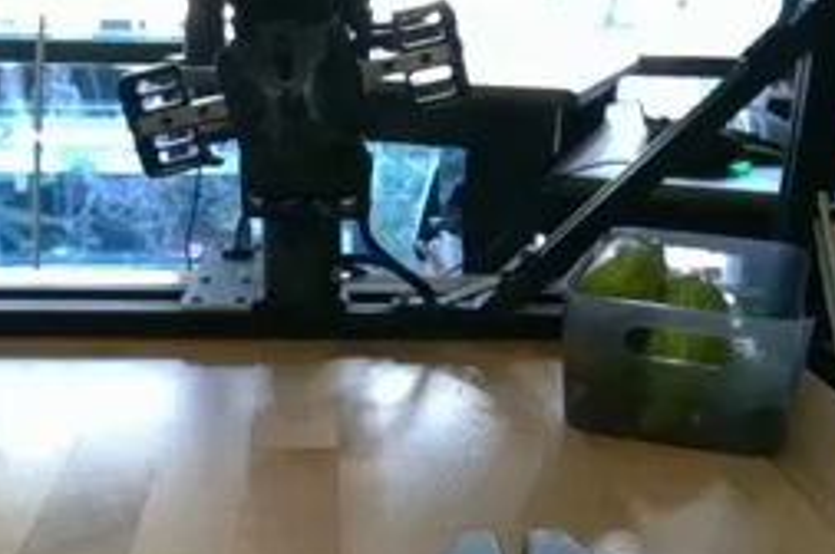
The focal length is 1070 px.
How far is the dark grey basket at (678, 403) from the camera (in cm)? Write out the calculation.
True size: about 13.0 cm
Edge pixels: (567, 327), (807, 353)
Apparent size = sqrt((807 - 567)^2 + (353 - 327)^2) = 241 px
Distance = focal length * true size / apparent size = 1070 * 13.0 / 241 = 57.7 cm
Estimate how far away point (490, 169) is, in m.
1.099
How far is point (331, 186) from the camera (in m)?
0.715
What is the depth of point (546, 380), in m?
0.712
